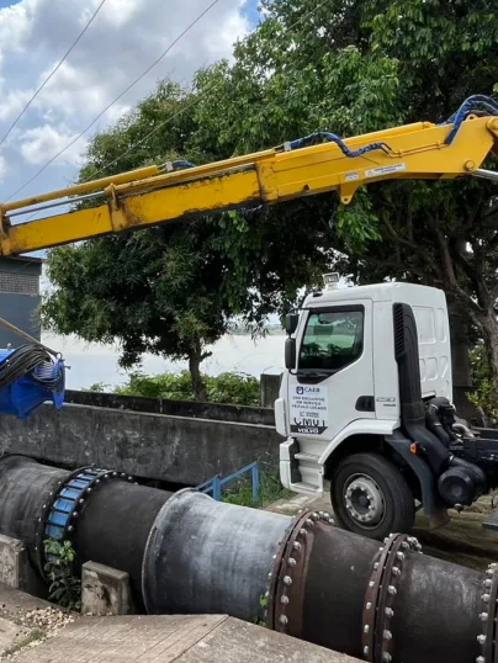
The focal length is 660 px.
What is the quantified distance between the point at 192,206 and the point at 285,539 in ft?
10.8

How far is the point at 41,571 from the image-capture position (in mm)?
5673

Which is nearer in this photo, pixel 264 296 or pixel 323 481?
pixel 323 481

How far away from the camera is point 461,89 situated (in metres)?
10.6

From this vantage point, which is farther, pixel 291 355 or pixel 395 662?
pixel 291 355

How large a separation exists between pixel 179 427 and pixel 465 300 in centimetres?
571

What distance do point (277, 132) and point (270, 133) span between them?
0.50 feet

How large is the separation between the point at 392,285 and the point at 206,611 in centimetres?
349

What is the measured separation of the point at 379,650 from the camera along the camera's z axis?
153 inches

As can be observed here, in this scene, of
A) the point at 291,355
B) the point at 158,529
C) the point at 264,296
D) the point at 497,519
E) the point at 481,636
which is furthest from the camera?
the point at 264,296

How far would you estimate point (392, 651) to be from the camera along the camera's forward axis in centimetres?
388

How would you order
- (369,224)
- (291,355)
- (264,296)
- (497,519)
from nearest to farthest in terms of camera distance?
1. (497,519)
2. (291,355)
3. (369,224)
4. (264,296)

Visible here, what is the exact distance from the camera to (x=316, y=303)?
6.95 meters

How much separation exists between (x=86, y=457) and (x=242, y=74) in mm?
7719

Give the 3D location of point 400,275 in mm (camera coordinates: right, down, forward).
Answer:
(3108, -1176, 13707)

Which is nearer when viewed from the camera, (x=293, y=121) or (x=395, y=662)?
(x=395, y=662)

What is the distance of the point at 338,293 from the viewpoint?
683cm

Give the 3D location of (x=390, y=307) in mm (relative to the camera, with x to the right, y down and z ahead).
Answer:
(1361, -242, 6446)

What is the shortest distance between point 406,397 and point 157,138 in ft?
28.8

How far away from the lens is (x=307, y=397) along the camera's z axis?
6.97 meters

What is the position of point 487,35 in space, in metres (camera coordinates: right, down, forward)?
(3.48, -4.33, 9.45)

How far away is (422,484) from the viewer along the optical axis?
20.3 feet

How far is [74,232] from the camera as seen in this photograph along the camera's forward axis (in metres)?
6.67
